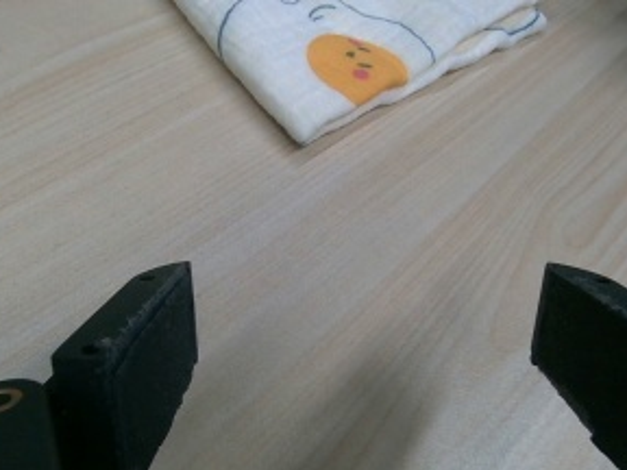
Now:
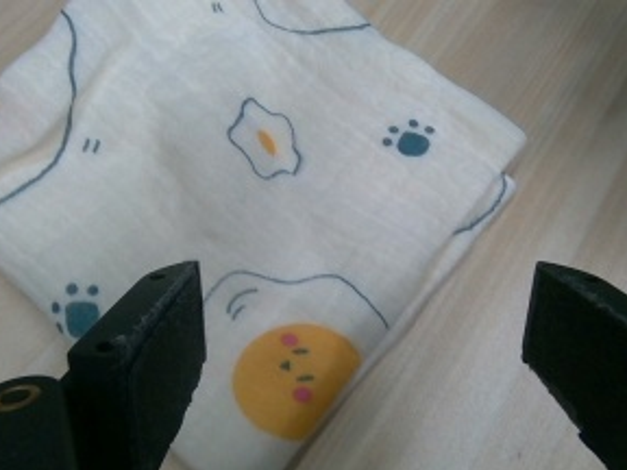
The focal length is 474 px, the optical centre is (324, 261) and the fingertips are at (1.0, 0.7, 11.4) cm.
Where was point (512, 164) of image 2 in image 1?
[545, 5]
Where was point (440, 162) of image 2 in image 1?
out of view
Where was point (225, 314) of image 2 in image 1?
[307, 16]
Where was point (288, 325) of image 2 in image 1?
[355, 38]
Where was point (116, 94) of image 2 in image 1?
out of view
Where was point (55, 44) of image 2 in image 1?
out of view
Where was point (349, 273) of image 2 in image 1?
[409, 21]
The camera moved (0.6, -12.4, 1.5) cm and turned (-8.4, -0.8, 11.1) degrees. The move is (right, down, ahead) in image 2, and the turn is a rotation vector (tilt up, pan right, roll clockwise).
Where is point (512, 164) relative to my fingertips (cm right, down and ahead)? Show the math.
Match in image 1: (545, 5)
Lens distortion: small
With the camera's turn undone = (545, 5) rotated by (8.4, 0.8, -11.1) degrees = (510, -140)
Disparity in y = -140 - 164 = -304 px
Pixels from centre = -140 - 261 = -401 px
Depth = (focal length * move down - pixels from centre * move ahead) / disparity = (474 * (-12.4) - (-401) * 1.5) / (-304) = (-5877.6 - (-601.5)) / (-304) = -5276.1 / (-304) = 17.4 cm
Right of the camera = (x - centre x) * depth / focal length = (512 - 324) * 17.4 / 474 = 6.9 cm
Down from the camera = (y - centre y) * depth / focal length = (164 - 261) * 17.4 / 474 = -3.6 cm
Offset = (right, down, depth) - fingertips = (6.9, -3.6, 17.4) - (1.0, 0.7, 11.4) = (5.9, -4.3, 6.0) cm
Would the fingertips close on that exact spot? no
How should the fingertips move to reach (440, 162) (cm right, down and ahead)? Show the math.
Match in image 1: out of view, so can't triangulate
Depth by eye ~ 16.1 cm
Right of the camera = (x - centre x) * depth / focal length = (440 - 324) * 16.1 / 474 = 3.9 cm
Down from the camera = (y - centre y) * depth / focal length = (162 - 261) * 16.1 / 474 = -3.4 cm
Offset = (right, down, depth) - fingertips = (3.9, -3.4, 16.1) - (1.0, 0.7, 11.4) = (2.9, -4.1, 4.7) cm
Would the fingertips close on that exact spot? no
